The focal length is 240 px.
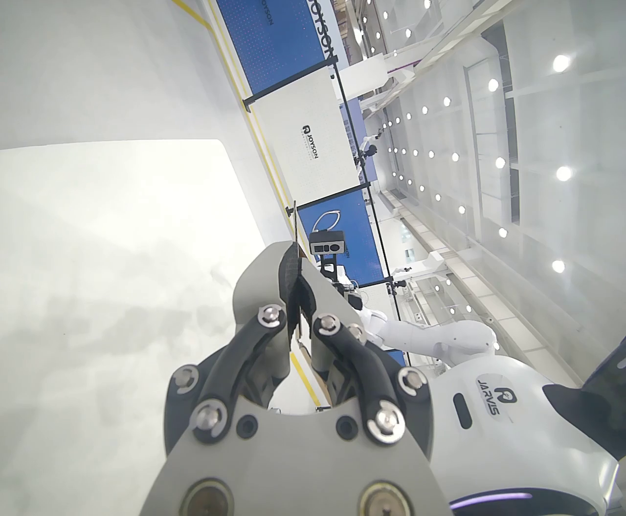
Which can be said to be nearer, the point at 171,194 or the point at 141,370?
the point at 141,370

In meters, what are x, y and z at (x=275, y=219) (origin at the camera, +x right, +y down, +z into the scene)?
(-0.287, -0.505, 2.798)

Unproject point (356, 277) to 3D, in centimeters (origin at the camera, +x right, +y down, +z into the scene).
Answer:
(89.4, 24.5, 364.5)

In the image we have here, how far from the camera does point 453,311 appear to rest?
18.786ft

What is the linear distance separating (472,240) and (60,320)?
6.90 m

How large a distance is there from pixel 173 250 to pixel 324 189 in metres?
2.89

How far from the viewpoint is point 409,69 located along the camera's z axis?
4801 millimetres

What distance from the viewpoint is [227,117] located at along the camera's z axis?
2258 mm

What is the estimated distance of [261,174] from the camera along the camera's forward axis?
2732 millimetres

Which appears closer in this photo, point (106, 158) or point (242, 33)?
point (106, 158)

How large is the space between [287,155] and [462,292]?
538.6 cm

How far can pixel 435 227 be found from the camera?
22.084ft

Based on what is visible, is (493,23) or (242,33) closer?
(242,33)

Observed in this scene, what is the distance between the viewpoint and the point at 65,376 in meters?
0.23

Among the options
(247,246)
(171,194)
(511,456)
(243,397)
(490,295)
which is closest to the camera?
(243,397)

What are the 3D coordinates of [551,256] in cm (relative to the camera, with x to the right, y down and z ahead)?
(420.7, -9.7, 362.6)

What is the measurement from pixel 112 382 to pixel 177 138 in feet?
5.33

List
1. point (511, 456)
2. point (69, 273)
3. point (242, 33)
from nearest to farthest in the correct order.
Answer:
1. point (69, 273)
2. point (511, 456)
3. point (242, 33)

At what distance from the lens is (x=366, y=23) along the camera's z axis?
15.509ft

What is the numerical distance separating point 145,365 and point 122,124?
1293 millimetres

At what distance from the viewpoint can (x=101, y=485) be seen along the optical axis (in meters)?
0.23

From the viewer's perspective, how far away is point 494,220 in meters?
4.73

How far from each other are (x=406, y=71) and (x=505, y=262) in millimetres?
4524
